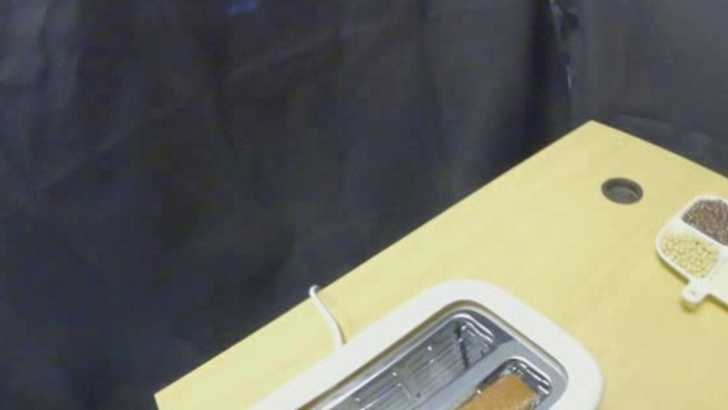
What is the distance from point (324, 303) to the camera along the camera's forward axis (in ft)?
1.480

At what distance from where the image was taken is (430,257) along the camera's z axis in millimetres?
466

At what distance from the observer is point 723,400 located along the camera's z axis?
224 mm

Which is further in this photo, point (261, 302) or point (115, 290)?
point (261, 302)

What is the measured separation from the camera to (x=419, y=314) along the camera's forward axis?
0.701 feet

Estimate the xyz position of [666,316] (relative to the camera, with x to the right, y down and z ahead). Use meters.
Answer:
(0.281, 0.113, 0.313)

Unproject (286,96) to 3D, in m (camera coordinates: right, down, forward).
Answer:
(-0.119, -0.187, 0.618)

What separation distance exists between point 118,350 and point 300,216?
1.520ft

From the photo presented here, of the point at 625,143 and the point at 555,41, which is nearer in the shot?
the point at 625,143

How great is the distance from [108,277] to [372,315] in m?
0.476

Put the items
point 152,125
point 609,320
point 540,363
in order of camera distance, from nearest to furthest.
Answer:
1. point 540,363
2. point 609,320
3. point 152,125

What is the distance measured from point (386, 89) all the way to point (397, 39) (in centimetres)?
9.6

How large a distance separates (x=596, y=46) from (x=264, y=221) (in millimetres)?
648

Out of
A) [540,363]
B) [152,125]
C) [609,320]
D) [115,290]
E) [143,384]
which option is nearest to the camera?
[540,363]

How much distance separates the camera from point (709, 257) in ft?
1.082

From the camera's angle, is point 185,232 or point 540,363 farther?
point 185,232

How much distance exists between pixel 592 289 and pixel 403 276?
0.656 ft

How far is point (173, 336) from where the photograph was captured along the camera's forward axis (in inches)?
27.79

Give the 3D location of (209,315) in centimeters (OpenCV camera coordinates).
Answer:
(-28.8, 21.9, 72.0)

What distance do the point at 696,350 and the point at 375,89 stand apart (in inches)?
23.64

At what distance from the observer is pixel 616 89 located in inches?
24.33

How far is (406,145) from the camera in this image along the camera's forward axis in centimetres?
73.0

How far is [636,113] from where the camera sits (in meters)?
0.614
